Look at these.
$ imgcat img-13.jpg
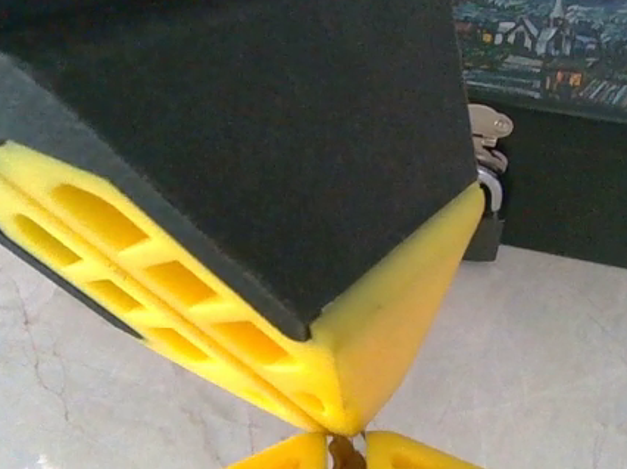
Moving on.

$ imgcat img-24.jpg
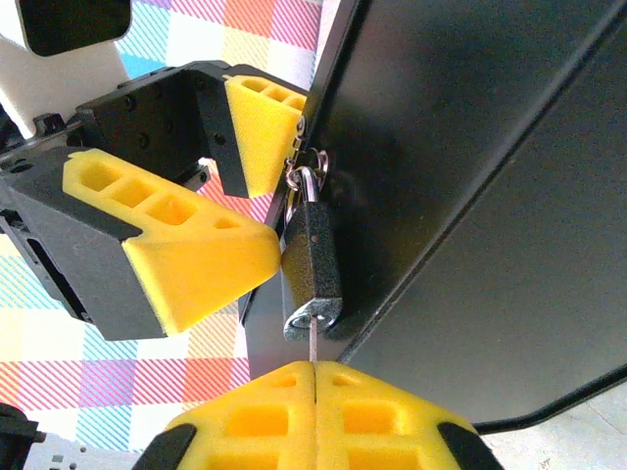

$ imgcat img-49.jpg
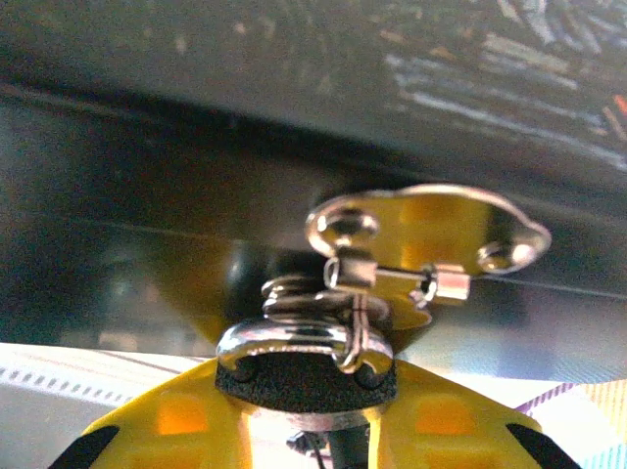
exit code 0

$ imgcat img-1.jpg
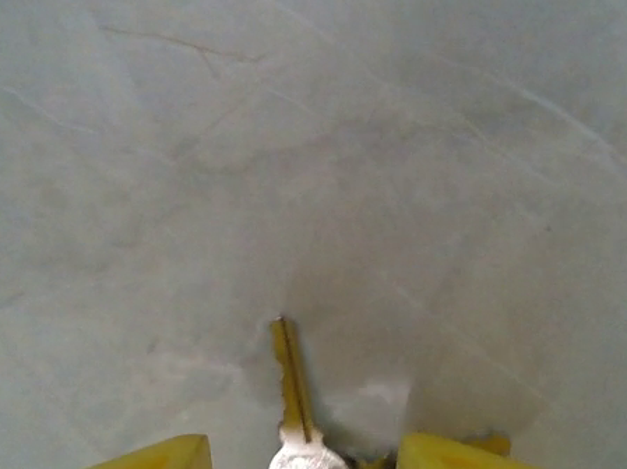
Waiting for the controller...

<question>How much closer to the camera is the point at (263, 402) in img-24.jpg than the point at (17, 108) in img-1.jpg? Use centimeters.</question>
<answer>2.5 cm</answer>
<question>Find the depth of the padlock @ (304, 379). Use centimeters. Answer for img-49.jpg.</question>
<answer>6.5 cm</answer>
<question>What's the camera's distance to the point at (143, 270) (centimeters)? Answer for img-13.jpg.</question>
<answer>6.6 cm</answer>
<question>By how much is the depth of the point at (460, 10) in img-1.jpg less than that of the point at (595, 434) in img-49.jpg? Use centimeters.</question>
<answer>49.7 cm</answer>
